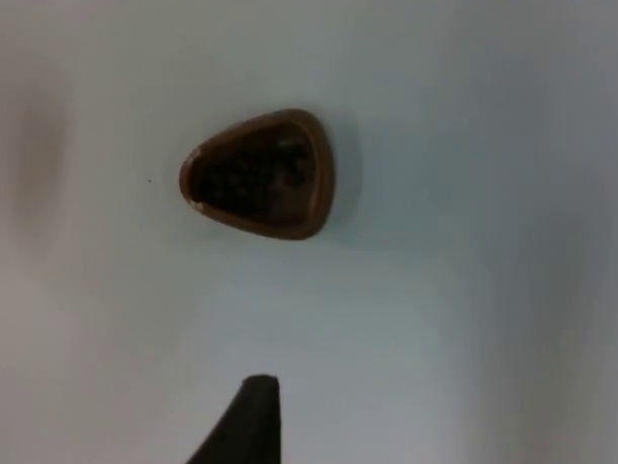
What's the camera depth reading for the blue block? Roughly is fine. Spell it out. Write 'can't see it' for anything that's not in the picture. can't see it
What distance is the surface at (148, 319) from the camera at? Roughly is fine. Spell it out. forty centimetres
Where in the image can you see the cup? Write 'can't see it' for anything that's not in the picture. (260, 172)
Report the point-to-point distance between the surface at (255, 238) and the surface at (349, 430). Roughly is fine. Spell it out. thirteen centimetres
